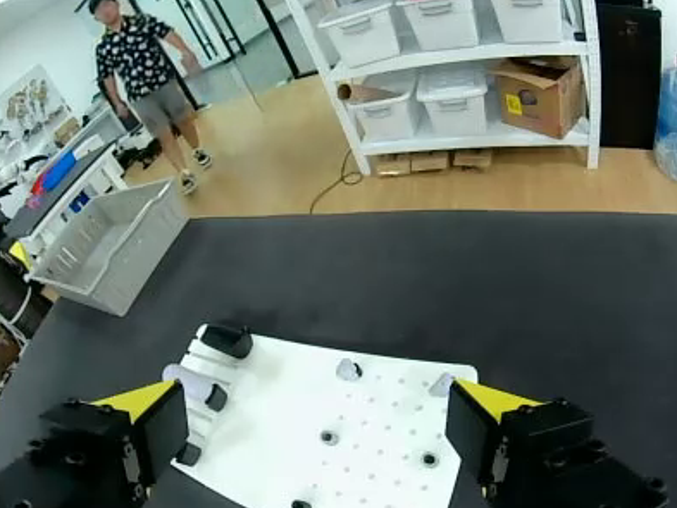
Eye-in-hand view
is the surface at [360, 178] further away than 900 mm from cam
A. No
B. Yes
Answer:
B.
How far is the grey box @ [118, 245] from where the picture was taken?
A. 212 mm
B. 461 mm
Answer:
B.
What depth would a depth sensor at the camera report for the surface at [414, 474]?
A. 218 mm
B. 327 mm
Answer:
A.
